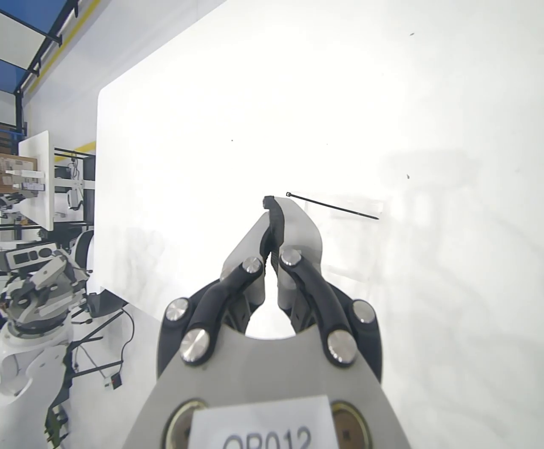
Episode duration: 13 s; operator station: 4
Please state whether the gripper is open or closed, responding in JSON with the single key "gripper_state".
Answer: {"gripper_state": "closed"}
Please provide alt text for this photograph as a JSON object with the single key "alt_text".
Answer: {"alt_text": "A robotic gripper above a white surface, near a thin black strip, with workshop equipment in the background at left."}
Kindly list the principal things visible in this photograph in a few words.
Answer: Gripper, thin black strip, white tabletop, background equipment, cables
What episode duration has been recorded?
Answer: The recorded episode duration is 13 seconds.
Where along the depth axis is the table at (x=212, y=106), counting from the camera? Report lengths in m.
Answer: 0.328
